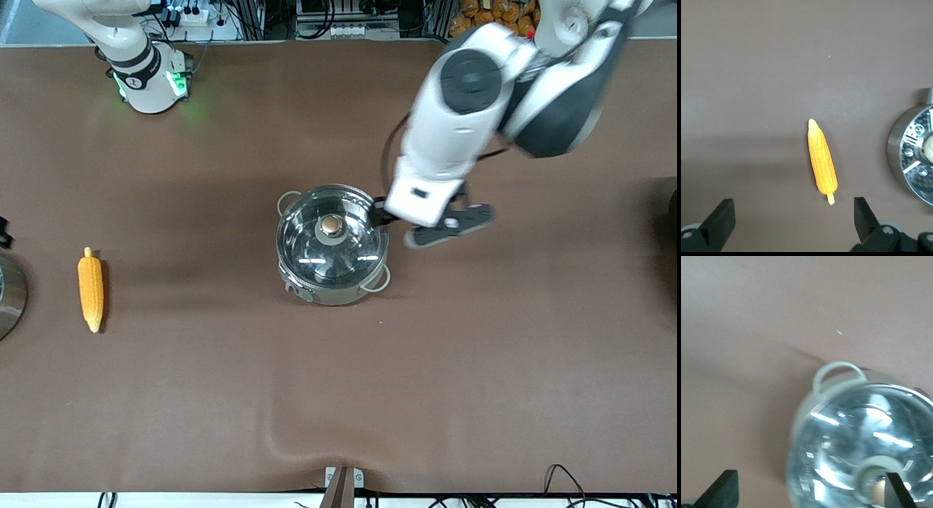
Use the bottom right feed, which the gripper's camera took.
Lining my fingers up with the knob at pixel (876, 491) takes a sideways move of 7 cm right.
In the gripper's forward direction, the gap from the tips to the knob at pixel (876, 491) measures 12 cm.
